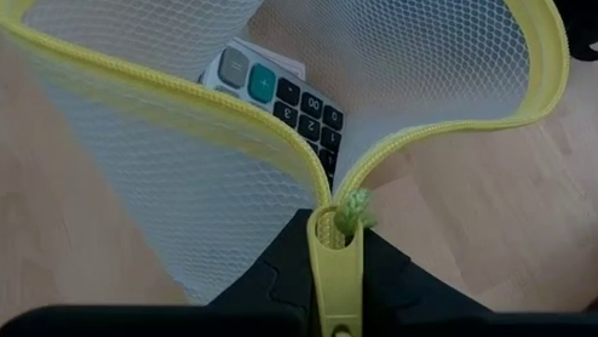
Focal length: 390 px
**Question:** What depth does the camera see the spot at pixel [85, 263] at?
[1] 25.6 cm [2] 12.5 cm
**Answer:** 1

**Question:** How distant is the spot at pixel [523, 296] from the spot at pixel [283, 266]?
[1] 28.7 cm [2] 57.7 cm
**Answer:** 1

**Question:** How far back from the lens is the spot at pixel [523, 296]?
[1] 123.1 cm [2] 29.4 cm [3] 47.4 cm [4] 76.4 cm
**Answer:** 2

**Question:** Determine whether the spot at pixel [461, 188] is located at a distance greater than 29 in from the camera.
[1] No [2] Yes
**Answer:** 1

